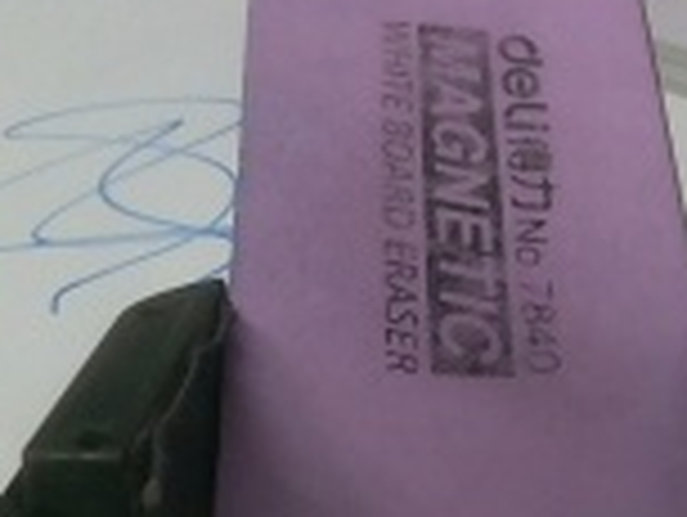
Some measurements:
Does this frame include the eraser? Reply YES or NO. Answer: YES.
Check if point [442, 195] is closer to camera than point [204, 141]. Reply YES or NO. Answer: YES.
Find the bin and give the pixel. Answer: Not in the image.
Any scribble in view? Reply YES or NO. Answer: YES.
